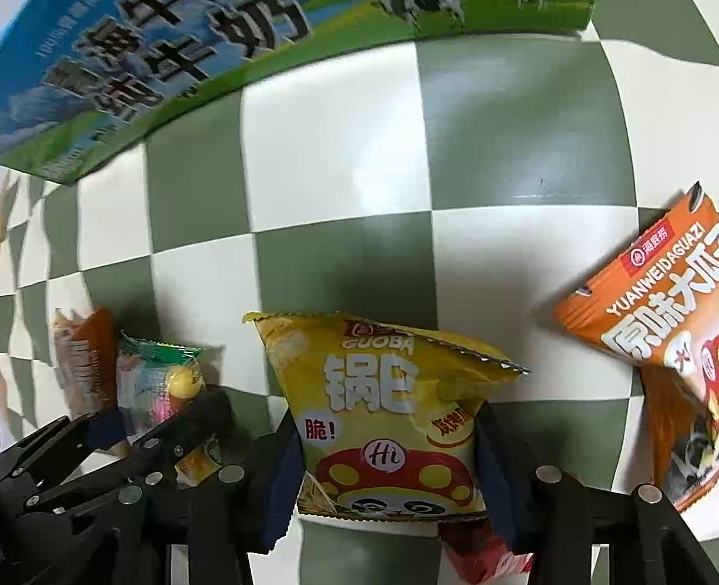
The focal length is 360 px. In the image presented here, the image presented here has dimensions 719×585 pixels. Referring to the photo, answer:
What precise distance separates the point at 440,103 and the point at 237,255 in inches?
4.19

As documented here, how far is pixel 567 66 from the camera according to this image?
104 mm

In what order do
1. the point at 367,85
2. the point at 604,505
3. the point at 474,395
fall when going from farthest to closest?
the point at 367,85
the point at 474,395
the point at 604,505

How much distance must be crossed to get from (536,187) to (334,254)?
0.259 ft

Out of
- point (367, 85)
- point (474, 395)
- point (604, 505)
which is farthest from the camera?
point (367, 85)

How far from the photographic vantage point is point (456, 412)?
94 mm

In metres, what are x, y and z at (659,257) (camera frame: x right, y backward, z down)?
(0.108, -0.095, -0.015)

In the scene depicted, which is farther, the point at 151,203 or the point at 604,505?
the point at 151,203

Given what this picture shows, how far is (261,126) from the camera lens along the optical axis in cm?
14.9

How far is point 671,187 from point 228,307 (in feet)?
0.639

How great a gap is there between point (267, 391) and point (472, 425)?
9.5cm

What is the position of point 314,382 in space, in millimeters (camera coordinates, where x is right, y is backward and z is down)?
(-13, -97, 25)

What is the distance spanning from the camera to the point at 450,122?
0.121 m

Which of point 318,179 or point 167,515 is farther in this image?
point 318,179

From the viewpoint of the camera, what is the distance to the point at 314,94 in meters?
0.140

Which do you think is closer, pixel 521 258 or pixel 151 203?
pixel 521 258

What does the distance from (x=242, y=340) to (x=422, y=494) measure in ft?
0.336

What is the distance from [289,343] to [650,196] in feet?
0.451

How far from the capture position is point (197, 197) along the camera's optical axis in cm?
16.0

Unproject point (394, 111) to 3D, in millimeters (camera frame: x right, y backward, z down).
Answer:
(13, -128, -72)

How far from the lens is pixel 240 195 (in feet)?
0.496

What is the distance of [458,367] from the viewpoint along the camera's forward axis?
93mm

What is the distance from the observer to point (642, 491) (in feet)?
0.176
